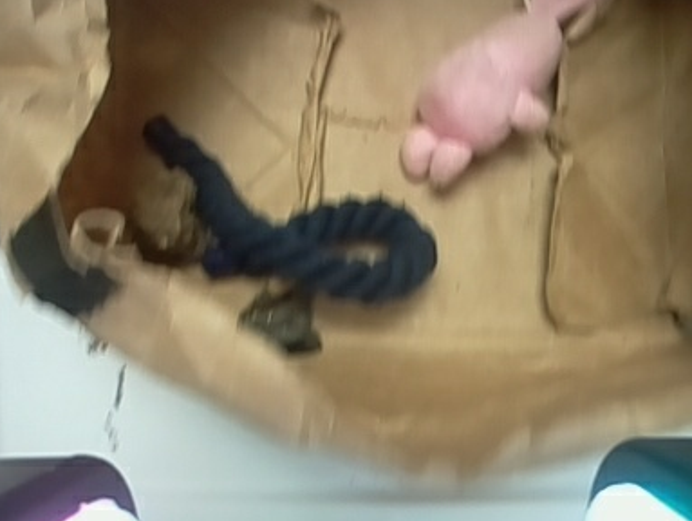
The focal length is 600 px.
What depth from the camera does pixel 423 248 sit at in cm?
23.4

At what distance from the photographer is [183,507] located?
0.26m

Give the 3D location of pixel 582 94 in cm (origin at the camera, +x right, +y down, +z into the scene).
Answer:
(10.3, -7.2, 25.9)

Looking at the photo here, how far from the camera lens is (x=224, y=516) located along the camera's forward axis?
25.5cm

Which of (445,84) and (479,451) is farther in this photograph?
(445,84)

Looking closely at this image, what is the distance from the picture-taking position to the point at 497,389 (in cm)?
21.6

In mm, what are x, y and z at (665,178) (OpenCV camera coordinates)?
(143, -37, 262)

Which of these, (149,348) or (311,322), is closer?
(149,348)

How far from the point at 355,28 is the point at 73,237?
17.9cm

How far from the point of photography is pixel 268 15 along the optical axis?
261 mm

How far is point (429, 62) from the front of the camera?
26.6 centimetres

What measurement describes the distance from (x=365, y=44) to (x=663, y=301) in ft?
0.57

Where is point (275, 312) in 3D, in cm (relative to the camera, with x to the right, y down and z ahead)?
(-2.9, 2.1, 24.7)

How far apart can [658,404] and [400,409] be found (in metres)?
0.09

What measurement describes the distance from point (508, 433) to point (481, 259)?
13.5 centimetres

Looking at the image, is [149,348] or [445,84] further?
[445,84]

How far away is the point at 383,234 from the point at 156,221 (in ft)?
0.29

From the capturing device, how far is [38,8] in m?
0.16

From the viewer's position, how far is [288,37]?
26.2cm

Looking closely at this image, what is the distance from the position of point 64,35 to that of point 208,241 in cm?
9.7

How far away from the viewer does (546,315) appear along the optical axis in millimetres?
260
